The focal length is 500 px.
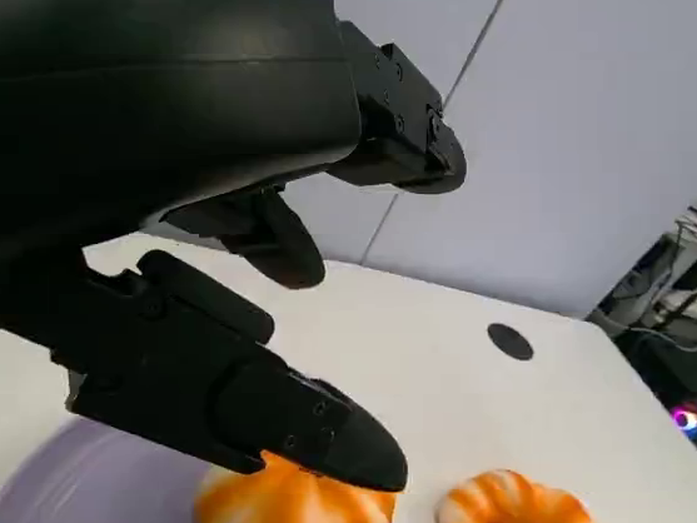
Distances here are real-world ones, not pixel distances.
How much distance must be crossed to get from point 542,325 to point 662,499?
23.3cm

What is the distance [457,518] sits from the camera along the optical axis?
320 mm

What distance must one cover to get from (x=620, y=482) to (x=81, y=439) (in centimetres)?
43.6

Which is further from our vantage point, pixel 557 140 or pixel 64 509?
pixel 557 140

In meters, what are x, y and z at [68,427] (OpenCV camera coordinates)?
(-0.154, 0.092, 0.272)

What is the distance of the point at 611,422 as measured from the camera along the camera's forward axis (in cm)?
49.9

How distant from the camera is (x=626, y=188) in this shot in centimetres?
57.5

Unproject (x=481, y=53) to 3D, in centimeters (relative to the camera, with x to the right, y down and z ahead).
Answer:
(12.1, -19.1, 44.9)

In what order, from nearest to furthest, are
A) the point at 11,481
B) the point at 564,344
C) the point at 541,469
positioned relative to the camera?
the point at 11,481 < the point at 541,469 < the point at 564,344

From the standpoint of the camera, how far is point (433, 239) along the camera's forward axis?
0.581 m

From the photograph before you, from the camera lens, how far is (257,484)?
27.2 cm

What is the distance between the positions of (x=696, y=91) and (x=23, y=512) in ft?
2.171

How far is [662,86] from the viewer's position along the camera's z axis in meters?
0.496

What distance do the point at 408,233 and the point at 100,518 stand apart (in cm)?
40.9

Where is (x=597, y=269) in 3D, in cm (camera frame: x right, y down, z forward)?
(33.8, 1.1, 65.5)

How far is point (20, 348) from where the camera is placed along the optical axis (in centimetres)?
32.2

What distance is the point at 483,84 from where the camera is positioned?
0.469m

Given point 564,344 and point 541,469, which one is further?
point 564,344

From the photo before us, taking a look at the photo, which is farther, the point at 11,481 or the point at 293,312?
the point at 293,312

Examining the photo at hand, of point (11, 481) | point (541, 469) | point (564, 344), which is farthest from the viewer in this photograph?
point (564, 344)

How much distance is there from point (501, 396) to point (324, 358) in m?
0.180

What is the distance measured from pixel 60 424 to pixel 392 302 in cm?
33.0

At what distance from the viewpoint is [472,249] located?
59.9 centimetres
